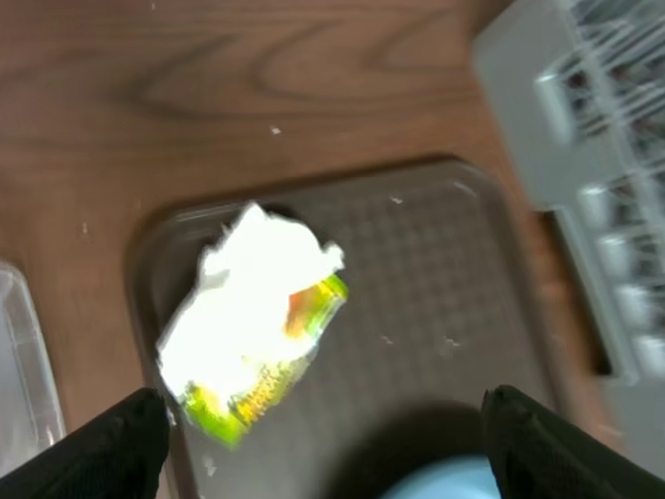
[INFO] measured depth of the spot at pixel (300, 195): 33.8 centimeters
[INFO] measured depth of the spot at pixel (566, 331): 38.8 centimeters
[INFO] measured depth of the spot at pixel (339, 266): 31.8 centimeters
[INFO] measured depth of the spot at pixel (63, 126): 30.8 centimeters
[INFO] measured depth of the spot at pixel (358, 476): 31.7 centimeters
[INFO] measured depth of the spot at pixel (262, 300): 30.0 centimeters
